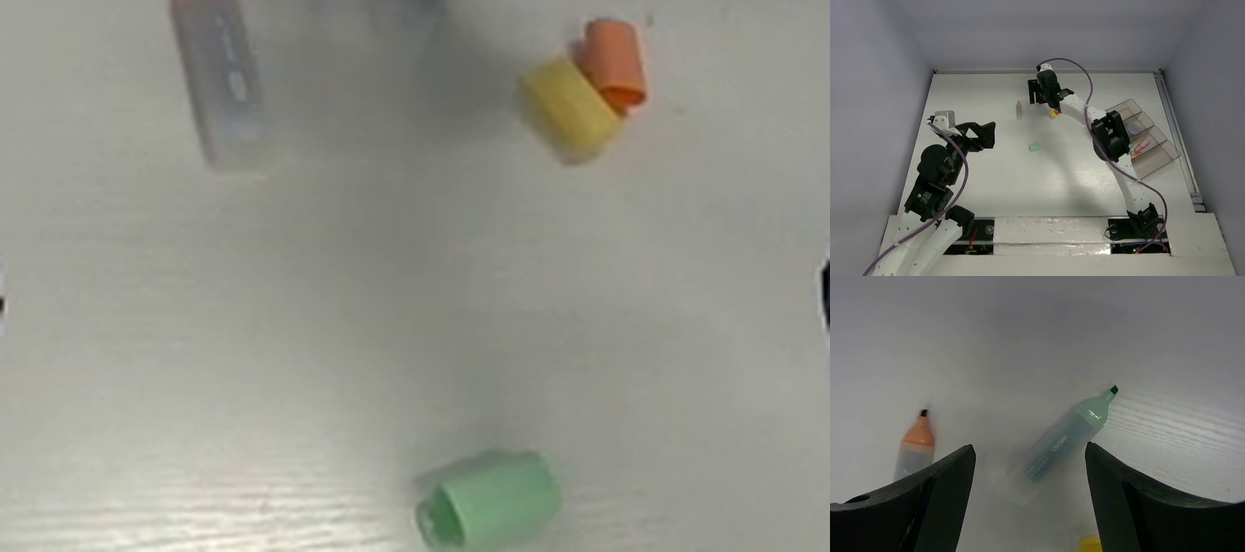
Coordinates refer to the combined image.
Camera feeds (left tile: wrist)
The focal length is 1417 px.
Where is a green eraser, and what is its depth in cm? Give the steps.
Location: (485, 499)
Edge pixels: (417, 526), (554, 480)
Size in pixels = √((554 − 417)² + (526 − 480)²) = 145 px
Real size ≈ 4.8 cm
Depth = focal length × real size ÷ size in pixels = 1417 × 4.8 ÷ 145 = 46.9 cm
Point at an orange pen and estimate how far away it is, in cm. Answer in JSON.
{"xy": [225, 52], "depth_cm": 53.0}
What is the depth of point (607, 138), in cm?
57.9
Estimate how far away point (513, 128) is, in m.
0.579
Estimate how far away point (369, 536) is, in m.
0.455
